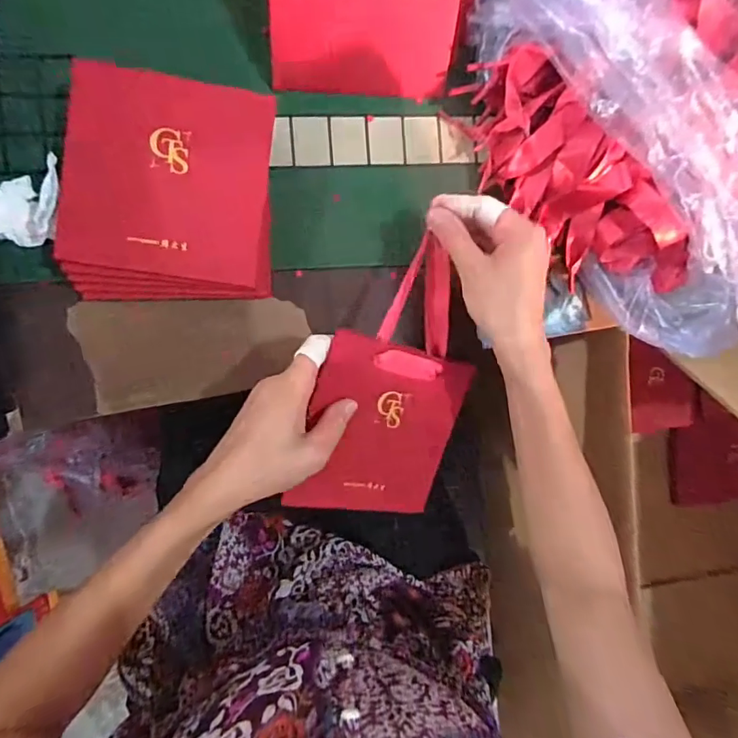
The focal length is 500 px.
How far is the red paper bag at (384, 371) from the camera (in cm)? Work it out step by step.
Edge pixels: (433, 237), (333, 509)
Physical span ~ 23.1 cm
Apparent span = sqrt((433 - 333)**2 + (509 - 237)**2) = 290 px
Depth = focal length * physical span / apparent span = 500 * 23.1 / 290 = 39.8 cm
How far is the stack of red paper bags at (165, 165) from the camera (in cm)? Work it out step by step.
Edge pixels: (154, 72), (154, 300)
Physical span ~ 17.0 cm
Apparent span = 300 - 72 = 228 px
Depth = focal length * physical span / apparent span = 500 * 17.0 / 228 = 37.3 cm
